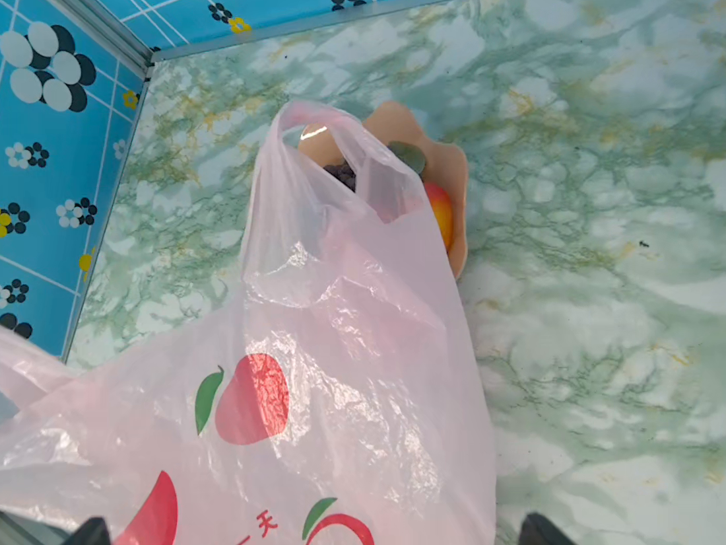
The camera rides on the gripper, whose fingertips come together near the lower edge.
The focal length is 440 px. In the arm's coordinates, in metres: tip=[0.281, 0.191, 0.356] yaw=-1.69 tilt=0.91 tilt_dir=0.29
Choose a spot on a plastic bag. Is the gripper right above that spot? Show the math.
Plastic bag: pixel (284, 434)
Spot straight below the gripper: (492, 475)
Offset right in the image: about -0.073 m
Offset up in the image: about 0.026 m
Image right, in the arm's axes = (cos(yaw), sin(yaw)) = (cos(-1.69), sin(-1.69)) = (-0.119, -0.993)
Image up, in the arm's axes = (-sin(yaw), cos(yaw)) = (0.993, -0.119)
Move = offset right * image right + offset up * image up = -0.073 * (-0.119, -0.993) + 0.026 * (0.993, -0.119) = (0.035, 0.069) m
Target = tip + move = (0.281, 0.191) + (0.035, 0.069) = (0.316, 0.260) m
Length of the move = sqrt(0.035^2 + 0.069^2) = 0.077 m
Lined up (within 0.02 m)? 0.077 >= 0.02, so no
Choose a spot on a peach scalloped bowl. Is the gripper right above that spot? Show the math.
Peach scalloped bowl: pixel (393, 125)
Spot straight below the gripper: (492, 475)
Offset right in the image: about -0.046 m
Offset up in the image: about 0.313 m
Image right, in the arm's axes = (cos(yaw), sin(yaw)) = (cos(-1.69), sin(-1.69)) = (-0.119, -0.993)
Image up, in the arm's axes = (-sin(yaw), cos(yaw)) = (0.993, -0.119)
Move = offset right * image right + offset up * image up = -0.046 * (-0.119, -0.993) + 0.313 * (0.993, -0.119) = (0.316, 0.008) m
Target = tip + move = (0.281, 0.191) + (0.316, 0.008) = (0.597, 0.199) m
Length of the move = sqrt(0.316^2 + 0.008^2) = 0.316 m
Lined up (within 0.02 m)? 0.316 >= 0.02, so no
